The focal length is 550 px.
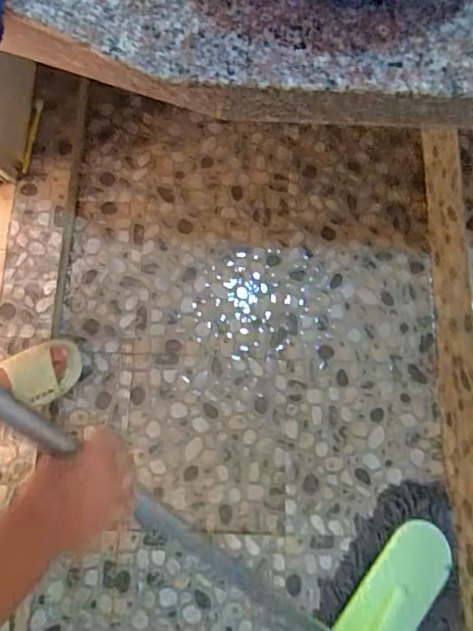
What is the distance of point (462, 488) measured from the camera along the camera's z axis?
1070mm

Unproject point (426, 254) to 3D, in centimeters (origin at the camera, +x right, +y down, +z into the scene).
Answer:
(38.1, -13.5, 112.3)

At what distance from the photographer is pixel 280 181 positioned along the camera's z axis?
3.607 feet

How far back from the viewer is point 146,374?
1101 mm

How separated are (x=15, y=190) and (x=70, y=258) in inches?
6.62

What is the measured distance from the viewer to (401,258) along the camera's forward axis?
1121mm

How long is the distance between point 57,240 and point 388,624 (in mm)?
865

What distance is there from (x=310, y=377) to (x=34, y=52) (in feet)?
2.658

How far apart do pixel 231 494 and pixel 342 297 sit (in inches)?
16.15

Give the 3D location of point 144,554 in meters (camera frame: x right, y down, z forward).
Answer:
(-0.161, 0.385, 1.101)

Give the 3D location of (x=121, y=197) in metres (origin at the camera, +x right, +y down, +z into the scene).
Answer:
(-0.231, -0.244, 1.085)

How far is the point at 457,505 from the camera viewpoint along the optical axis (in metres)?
1.068

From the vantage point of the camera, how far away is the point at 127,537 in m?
1.099

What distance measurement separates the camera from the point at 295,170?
43.45 inches

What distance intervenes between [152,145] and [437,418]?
754mm

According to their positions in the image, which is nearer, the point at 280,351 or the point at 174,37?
the point at 174,37

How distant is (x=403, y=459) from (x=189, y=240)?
56.3 centimetres

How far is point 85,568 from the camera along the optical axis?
1095 millimetres

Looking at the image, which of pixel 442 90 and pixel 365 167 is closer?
pixel 442 90

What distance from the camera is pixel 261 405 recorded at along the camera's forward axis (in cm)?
112.1

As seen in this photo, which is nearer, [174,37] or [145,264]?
[174,37]
